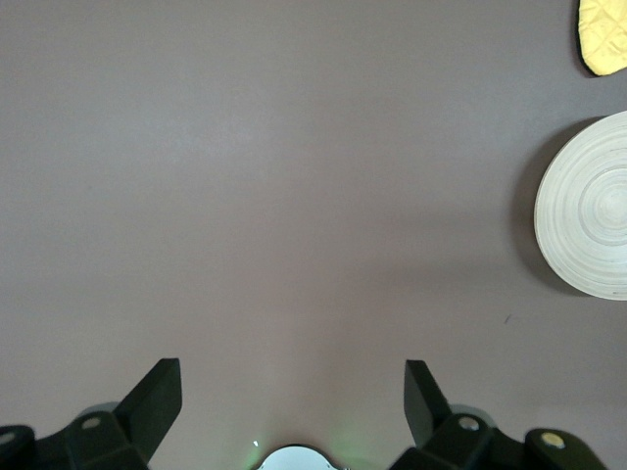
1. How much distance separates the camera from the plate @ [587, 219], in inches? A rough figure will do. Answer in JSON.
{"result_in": 24}
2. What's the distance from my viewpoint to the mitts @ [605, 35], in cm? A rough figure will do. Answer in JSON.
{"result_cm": 56}
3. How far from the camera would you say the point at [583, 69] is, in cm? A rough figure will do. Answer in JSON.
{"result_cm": 59}
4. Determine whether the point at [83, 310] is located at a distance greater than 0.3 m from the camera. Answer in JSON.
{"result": true}
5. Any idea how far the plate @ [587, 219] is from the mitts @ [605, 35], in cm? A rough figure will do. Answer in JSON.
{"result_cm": 28}
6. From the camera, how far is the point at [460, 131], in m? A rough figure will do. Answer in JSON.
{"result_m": 0.61}
